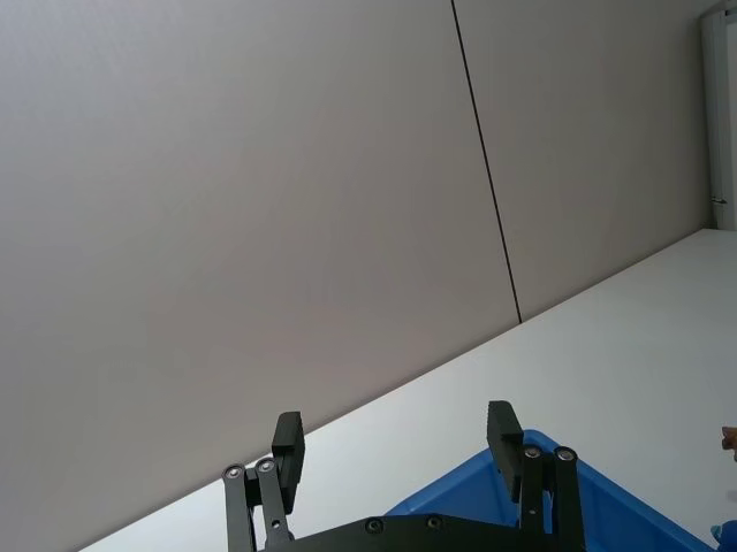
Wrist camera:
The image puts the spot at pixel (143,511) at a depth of 48.7 cm.
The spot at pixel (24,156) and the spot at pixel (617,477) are 58.6 cm apart.
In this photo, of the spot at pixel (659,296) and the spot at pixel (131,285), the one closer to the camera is the spot at pixel (131,285).
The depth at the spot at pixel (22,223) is 40.4 cm.
